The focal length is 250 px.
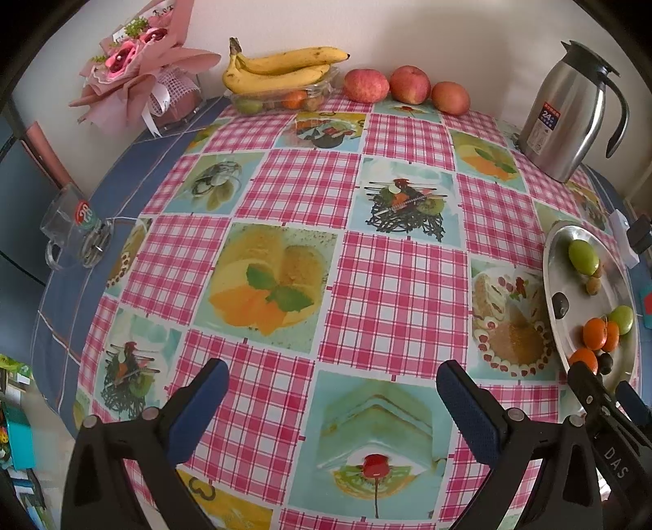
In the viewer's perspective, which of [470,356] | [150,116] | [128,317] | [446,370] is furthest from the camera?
[150,116]

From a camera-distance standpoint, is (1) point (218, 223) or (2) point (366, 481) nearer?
(2) point (366, 481)

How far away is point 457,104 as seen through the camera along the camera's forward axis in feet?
0.983

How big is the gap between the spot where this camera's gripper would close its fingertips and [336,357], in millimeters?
57

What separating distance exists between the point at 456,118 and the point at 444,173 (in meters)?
0.187

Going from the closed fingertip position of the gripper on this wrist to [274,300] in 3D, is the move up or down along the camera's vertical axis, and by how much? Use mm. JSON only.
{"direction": "up", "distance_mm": 23}

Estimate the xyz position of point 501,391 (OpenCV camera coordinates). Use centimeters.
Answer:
(14.4, 8.8, 16.2)

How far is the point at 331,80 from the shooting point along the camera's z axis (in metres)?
0.298

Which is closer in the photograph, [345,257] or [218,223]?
[345,257]

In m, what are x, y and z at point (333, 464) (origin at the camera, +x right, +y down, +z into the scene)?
(0.002, 0.129, 0.148)

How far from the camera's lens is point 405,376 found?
176 millimetres

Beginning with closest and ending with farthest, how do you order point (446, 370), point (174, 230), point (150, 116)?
point (446, 370)
point (174, 230)
point (150, 116)

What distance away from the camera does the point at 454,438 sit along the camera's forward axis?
150 millimetres

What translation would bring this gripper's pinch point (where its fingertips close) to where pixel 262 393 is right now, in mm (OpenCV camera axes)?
(-52, 46, 43)

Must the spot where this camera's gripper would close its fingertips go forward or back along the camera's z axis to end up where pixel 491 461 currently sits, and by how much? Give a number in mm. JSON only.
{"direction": "back", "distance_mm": 78}

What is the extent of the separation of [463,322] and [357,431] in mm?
123

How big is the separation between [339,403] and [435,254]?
15.4 centimetres

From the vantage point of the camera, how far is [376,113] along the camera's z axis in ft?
1.055

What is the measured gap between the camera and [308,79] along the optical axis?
0.947 ft

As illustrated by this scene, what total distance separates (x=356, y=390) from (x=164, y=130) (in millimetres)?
598

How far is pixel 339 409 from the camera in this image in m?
0.167

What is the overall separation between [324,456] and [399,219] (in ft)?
0.717

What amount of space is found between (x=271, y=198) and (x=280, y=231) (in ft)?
0.161

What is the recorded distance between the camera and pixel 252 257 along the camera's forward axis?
22.5 cm

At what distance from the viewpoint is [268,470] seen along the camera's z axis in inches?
5.76

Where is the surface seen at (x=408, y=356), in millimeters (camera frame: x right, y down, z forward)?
(60, 54, 181)
